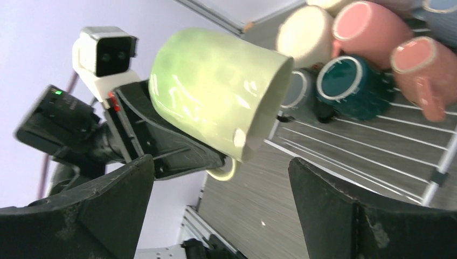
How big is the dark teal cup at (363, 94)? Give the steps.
Real size ≈ 12.3 cm
Edge pixels: (322, 67), (387, 109)
Apparent size = √((387 - 322)² + (109 - 67)²) = 77 px
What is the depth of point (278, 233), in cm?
53.2
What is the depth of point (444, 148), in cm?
32.8
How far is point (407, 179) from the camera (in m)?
0.357
